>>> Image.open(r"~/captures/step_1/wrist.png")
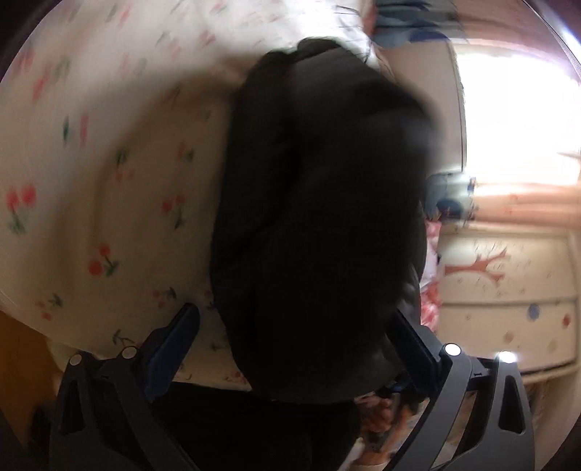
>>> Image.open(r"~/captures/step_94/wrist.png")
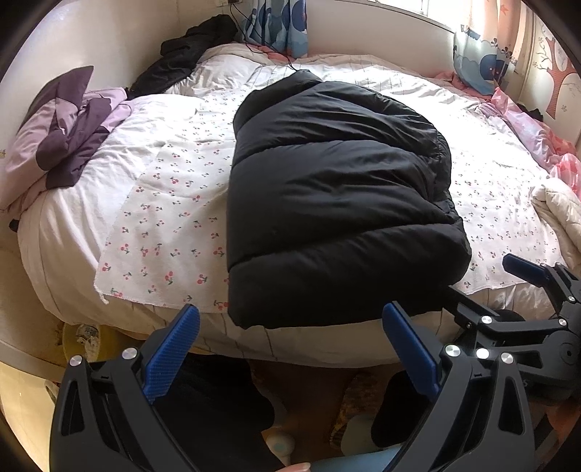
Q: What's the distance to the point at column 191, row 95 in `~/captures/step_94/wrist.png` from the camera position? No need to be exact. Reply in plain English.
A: The z-distance from the camera to the point at column 191, row 95 in `~/captures/step_94/wrist.png` is 0.6 m.
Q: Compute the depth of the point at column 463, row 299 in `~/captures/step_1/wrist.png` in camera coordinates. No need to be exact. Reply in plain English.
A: The camera is separated from the point at column 463, row 299 in `~/captures/step_1/wrist.png` by 1.3 m.
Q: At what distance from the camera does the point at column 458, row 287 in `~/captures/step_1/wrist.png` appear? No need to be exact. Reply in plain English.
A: Relative to the camera, the point at column 458, row 287 in `~/captures/step_1/wrist.png` sits at a depth of 1.4 m.
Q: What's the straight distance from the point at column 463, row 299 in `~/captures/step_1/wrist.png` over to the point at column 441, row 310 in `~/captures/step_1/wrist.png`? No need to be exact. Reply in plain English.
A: The 3D distance between the point at column 463, row 299 in `~/captures/step_1/wrist.png` and the point at column 441, row 310 in `~/captures/step_1/wrist.png` comes to 0.2 m.
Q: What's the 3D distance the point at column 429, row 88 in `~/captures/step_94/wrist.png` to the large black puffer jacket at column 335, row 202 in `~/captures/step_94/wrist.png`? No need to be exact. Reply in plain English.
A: The actual distance between the point at column 429, row 88 in `~/captures/step_94/wrist.png` and the large black puffer jacket at column 335, row 202 in `~/captures/step_94/wrist.png` is close to 1.0 m.
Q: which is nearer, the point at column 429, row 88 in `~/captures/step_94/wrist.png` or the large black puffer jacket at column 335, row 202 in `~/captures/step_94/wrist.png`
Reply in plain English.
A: Of the point at column 429, row 88 in `~/captures/step_94/wrist.png` and the large black puffer jacket at column 335, row 202 in `~/captures/step_94/wrist.png`, the shallower in depth is the large black puffer jacket at column 335, row 202 in `~/captures/step_94/wrist.png`.
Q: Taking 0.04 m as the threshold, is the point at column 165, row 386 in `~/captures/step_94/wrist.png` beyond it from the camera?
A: Yes.
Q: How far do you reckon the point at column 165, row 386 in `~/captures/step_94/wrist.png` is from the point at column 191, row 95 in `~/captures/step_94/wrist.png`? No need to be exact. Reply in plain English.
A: Measured point to point, the point at column 165, row 386 in `~/captures/step_94/wrist.png` and the point at column 191, row 95 in `~/captures/step_94/wrist.png` are 0.8 m apart.
